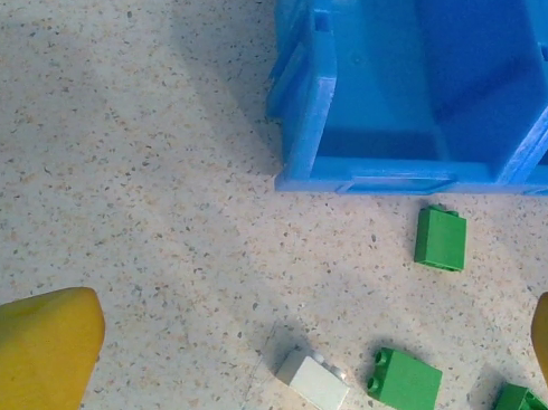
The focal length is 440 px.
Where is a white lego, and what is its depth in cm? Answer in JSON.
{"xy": [312, 384], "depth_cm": 23.8}
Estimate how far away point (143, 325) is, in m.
0.25
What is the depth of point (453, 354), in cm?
30.2
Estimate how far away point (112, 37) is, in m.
0.29
